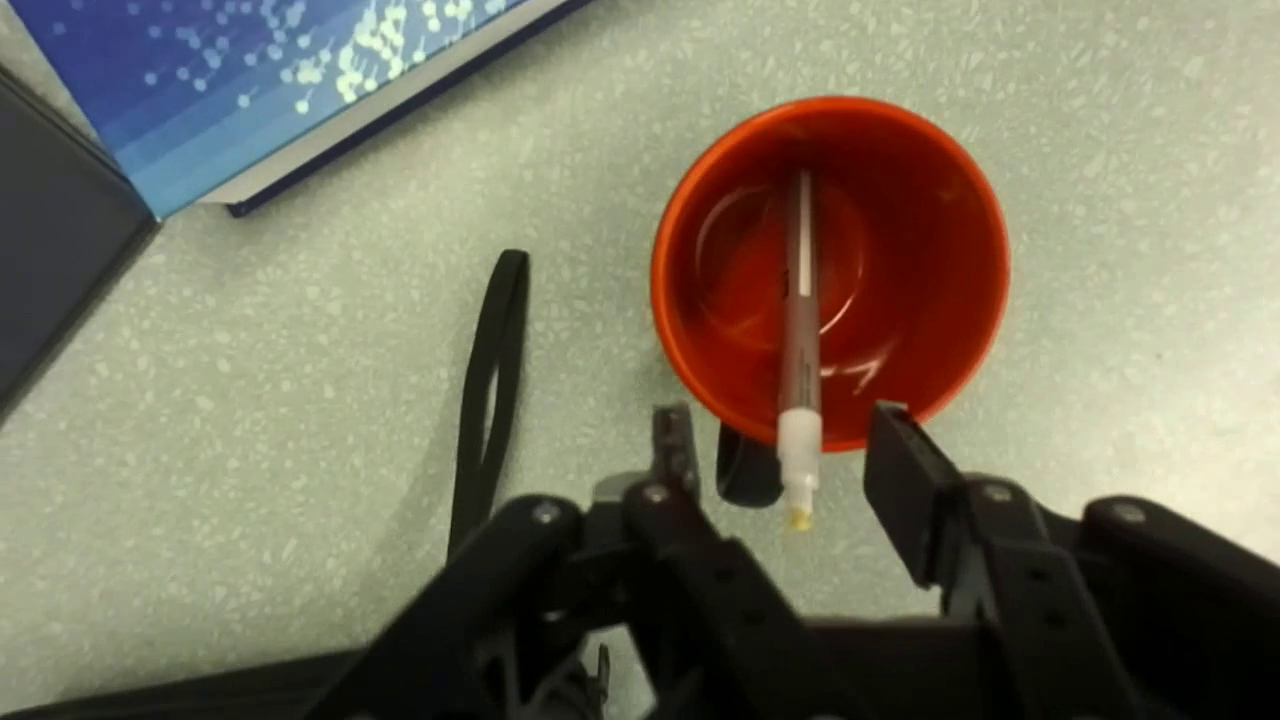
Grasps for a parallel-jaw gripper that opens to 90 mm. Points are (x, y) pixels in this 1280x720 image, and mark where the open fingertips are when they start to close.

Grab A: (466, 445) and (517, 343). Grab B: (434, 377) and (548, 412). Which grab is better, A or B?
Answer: B

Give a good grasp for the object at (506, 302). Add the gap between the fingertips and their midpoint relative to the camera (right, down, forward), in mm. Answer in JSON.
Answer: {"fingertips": [[436, 377], [547, 400]], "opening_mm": 42, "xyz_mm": [-56, 10, 272]}

